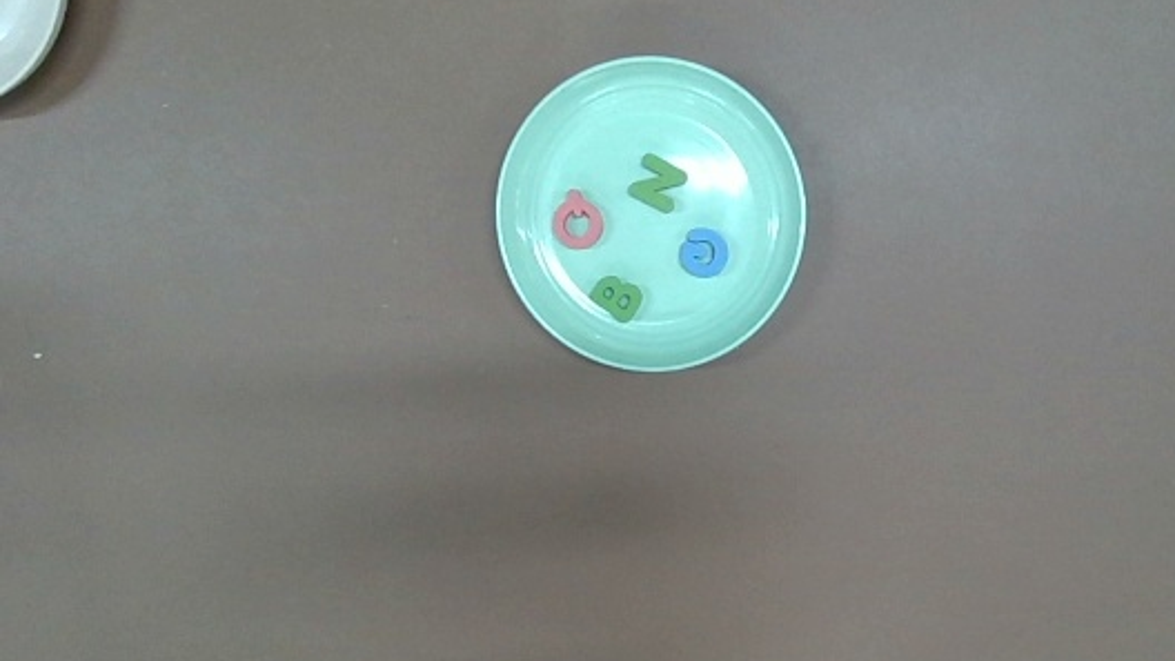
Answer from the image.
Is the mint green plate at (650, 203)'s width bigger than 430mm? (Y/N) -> N
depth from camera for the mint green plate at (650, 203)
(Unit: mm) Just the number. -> 569
